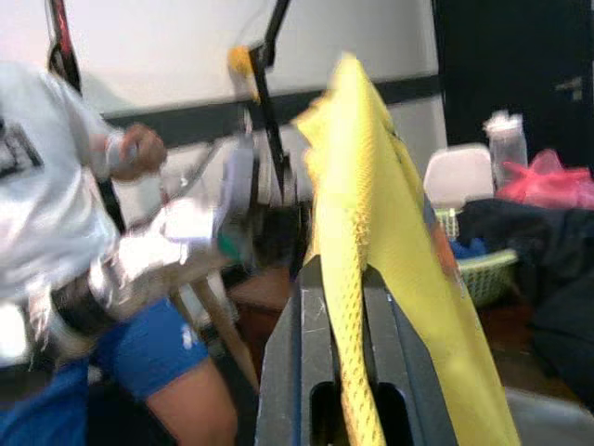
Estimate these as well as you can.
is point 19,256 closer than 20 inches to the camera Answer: nope
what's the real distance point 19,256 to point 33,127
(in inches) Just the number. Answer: 9.7
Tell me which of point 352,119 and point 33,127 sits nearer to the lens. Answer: point 352,119
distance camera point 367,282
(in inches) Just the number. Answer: 3.2
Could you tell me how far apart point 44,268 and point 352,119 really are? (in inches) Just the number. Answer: 29.0
